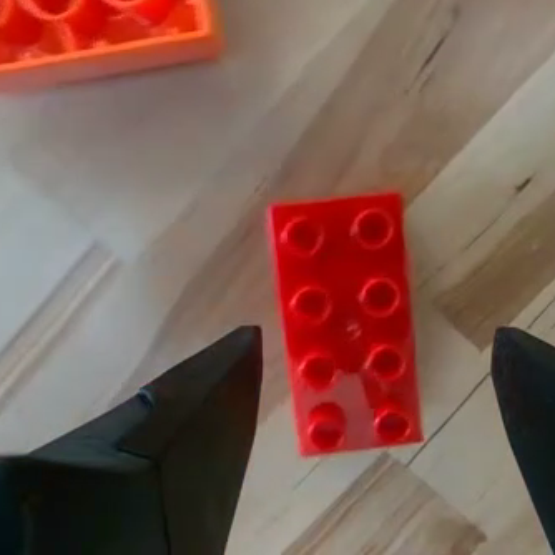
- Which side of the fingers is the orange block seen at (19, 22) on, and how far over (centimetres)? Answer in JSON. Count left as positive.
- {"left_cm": 7.9}
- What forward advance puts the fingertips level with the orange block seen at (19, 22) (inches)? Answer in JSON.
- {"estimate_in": 1.1}
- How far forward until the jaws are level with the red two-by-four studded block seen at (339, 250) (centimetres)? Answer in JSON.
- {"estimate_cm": 2.1}
